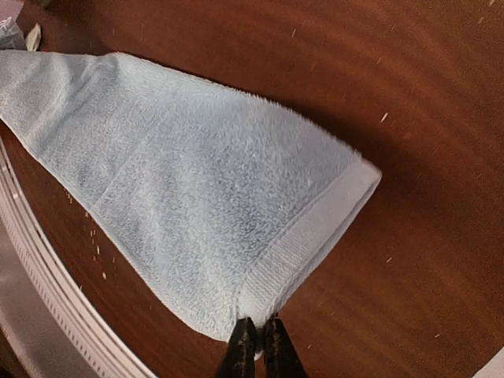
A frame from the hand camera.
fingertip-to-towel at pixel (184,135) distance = 17.2 cm
